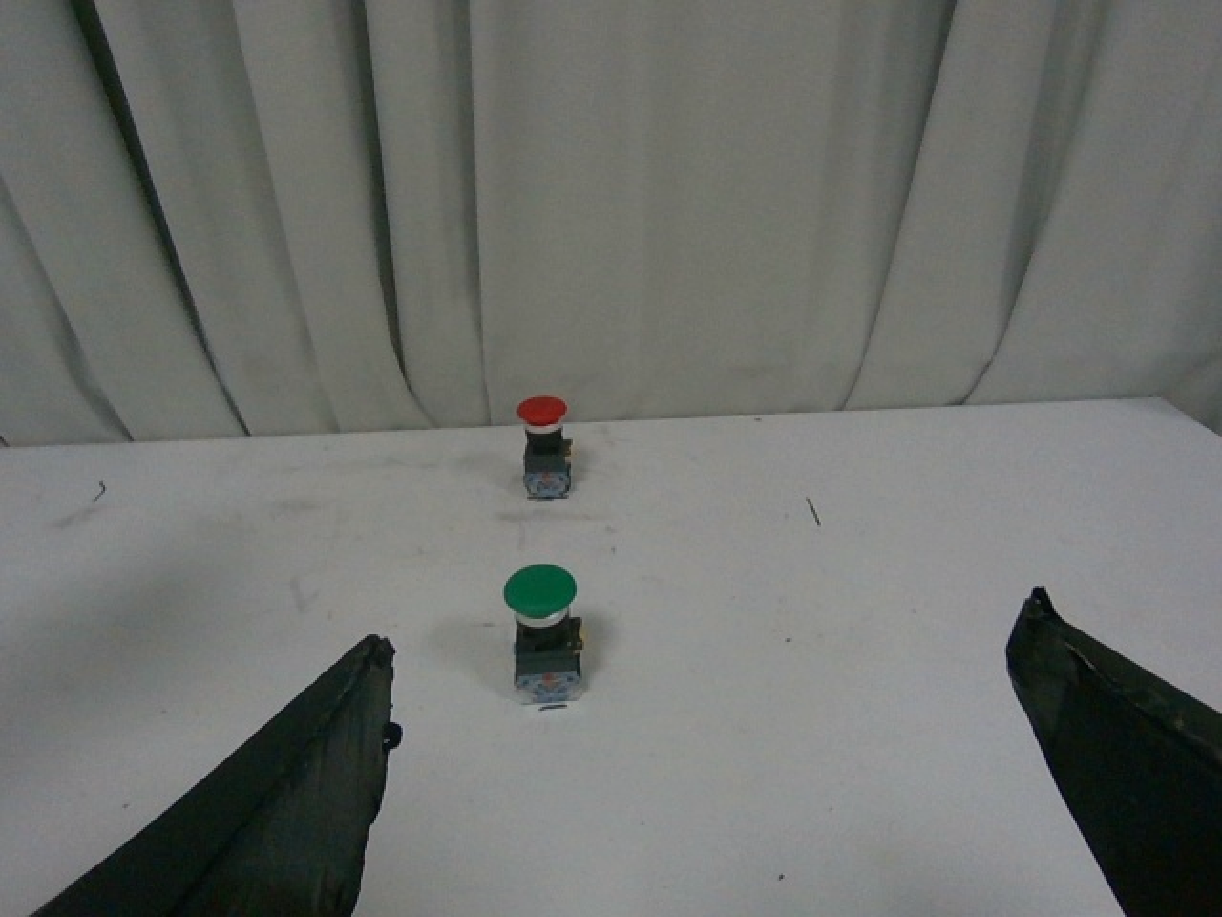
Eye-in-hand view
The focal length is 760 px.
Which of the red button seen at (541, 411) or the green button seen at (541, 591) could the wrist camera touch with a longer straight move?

the red button

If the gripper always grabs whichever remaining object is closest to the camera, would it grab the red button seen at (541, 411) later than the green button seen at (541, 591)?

yes

